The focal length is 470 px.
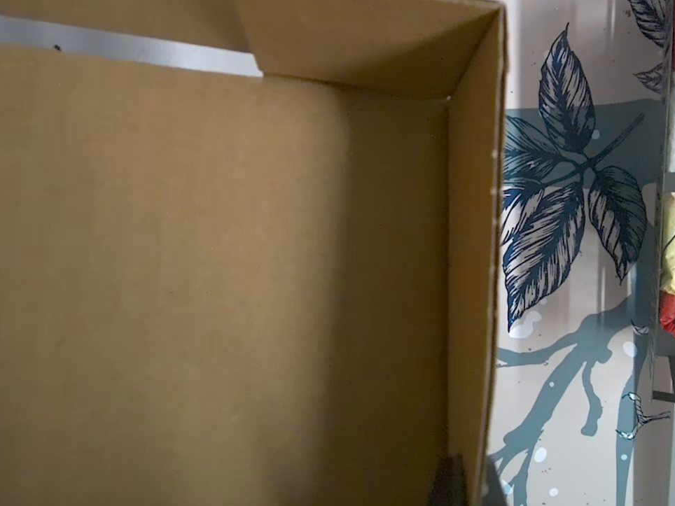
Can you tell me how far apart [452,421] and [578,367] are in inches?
20.29

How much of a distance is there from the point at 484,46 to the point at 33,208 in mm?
106

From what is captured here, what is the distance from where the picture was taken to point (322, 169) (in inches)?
4.83

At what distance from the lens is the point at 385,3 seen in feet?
0.28

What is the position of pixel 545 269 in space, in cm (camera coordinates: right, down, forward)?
(24.7, 2.0, 52.8)

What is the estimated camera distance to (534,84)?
0.48 m

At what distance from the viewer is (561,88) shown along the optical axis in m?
0.47

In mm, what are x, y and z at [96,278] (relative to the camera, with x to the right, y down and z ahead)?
(-52, 5, 128)

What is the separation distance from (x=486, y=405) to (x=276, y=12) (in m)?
0.08

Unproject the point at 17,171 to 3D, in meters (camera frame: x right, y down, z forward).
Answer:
(-0.069, -0.018, 0.129)

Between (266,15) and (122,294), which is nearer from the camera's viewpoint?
(266,15)

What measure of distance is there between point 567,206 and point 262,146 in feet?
1.56

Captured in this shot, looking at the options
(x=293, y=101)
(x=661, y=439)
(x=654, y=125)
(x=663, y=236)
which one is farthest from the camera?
(x=661, y=439)

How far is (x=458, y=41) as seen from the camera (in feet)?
0.30

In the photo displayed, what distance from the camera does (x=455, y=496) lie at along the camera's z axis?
0.08m

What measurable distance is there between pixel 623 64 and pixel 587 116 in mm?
66

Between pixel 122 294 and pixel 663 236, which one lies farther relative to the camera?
pixel 663 236

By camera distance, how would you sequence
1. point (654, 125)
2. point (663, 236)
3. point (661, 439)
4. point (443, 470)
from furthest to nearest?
point (661, 439)
point (654, 125)
point (663, 236)
point (443, 470)

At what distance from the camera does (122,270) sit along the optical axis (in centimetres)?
12.7

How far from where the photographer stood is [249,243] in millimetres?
125

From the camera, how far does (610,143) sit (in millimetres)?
474

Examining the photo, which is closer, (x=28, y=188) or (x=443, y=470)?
(x=443, y=470)

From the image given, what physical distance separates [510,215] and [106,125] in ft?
1.54
